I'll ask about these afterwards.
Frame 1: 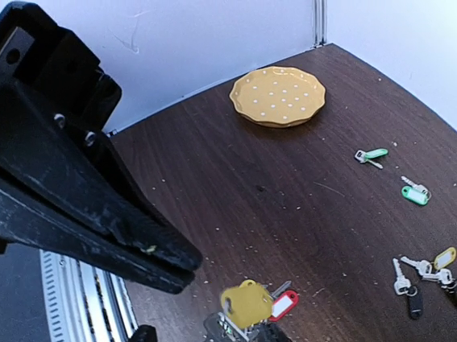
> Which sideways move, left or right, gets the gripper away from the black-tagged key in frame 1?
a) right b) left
b
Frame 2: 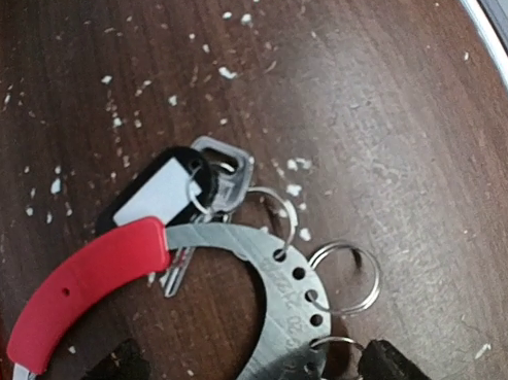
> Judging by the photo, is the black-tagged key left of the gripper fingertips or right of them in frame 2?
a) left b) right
a
